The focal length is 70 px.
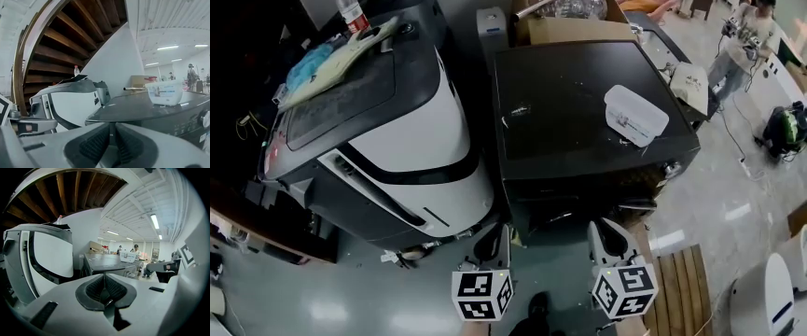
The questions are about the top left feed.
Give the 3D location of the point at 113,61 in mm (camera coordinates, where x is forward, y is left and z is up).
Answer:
(1691, -194, 523)

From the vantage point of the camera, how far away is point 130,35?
1609mm

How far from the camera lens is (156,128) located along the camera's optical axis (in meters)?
0.175

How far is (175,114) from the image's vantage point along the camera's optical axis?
156 mm

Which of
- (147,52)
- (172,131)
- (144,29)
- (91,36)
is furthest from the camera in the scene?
(147,52)

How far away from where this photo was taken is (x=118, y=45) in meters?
1.657

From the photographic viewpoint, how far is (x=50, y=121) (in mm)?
162

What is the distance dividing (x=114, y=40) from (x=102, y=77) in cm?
95.0

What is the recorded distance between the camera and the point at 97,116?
308mm

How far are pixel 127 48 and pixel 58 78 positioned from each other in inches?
69.38

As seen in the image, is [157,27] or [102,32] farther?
[157,27]

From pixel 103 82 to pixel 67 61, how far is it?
0.813 m

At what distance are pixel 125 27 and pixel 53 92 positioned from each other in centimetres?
206.8

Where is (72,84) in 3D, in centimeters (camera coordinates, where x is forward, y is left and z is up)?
(55.7, 25.1, -0.1)

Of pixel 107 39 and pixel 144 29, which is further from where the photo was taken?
pixel 144 29

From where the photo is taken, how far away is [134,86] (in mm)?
1412

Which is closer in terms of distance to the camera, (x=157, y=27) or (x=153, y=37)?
(x=157, y=27)

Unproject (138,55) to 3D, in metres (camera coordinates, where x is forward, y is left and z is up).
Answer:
(1.651, -0.822, 0.706)

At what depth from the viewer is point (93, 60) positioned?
5.814 feet

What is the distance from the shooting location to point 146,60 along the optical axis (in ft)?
13.616

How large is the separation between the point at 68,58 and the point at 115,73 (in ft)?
3.451

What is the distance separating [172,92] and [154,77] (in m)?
0.864

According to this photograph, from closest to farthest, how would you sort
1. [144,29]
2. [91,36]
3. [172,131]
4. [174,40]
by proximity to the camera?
[172,131]
[91,36]
[144,29]
[174,40]
